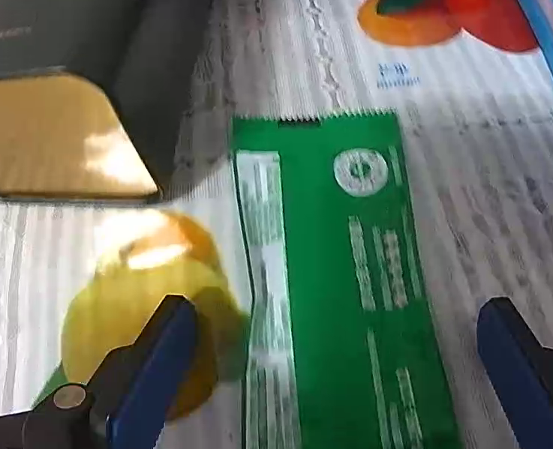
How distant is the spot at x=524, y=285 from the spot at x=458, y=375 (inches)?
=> About 1.3 in
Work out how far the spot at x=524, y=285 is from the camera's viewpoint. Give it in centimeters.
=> About 11.9 cm
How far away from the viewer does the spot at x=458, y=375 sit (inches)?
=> About 4.4 in
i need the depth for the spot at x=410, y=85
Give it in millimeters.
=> About 156 mm
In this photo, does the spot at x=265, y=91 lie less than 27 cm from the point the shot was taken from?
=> Yes
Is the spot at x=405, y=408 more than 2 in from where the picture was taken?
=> Yes
